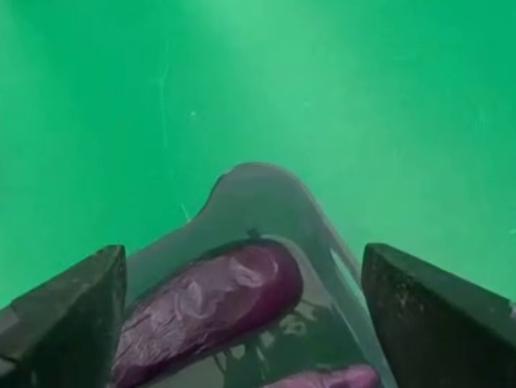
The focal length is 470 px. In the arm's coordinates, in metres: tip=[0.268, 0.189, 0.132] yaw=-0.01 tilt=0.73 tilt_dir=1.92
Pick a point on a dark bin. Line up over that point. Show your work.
Dark bin: at (243, 207)
Where the gripper would land: (318, 305)
Gap right in the image ≈ -0.024 m
Gap up in the image ≈ 0.039 m
Image right, in the arm's axes = (cos(yaw), sin(yaw)) = (cos(-0.01), sin(-0.01)) = (1.000, -0.010)
Image up, in the arm's axes = (-sin(yaw), cos(yaw)) = (0.010, 1.000)
Move = gap right × image right + gap up × image up = -0.024 × (1.000, -0.010) + 0.039 × (0.010, 1.000) = (-0.024, 0.039) m
New position = tip + move = (0.268, 0.189) + (-0.024, 0.039) = (0.244, 0.228) m
Distance to move = √((-0.024)² + 0.039²) = 0.046 m
Already lined up (within 0.02 m)? 0.046 ≥ 0.02, so no
